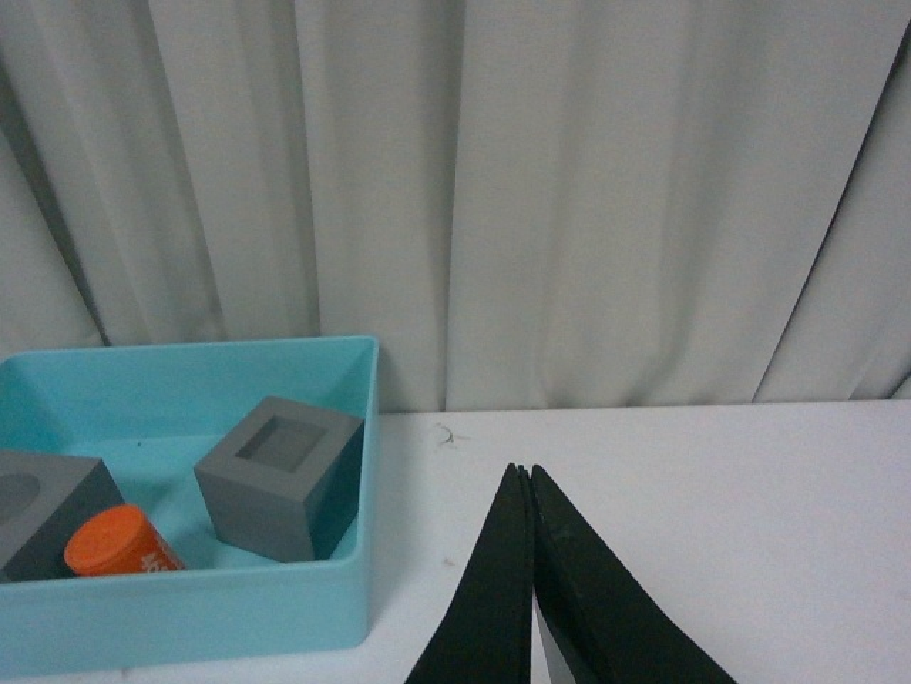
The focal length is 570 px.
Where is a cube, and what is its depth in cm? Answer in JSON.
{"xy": [279, 483], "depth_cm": 38.0}
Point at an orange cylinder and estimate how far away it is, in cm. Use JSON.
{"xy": [118, 542], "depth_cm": 34.1}
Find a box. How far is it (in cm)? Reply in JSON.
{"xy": [147, 409], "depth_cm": 51.9}
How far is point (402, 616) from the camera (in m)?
0.39
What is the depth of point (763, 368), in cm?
55.5
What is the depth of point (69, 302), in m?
0.49
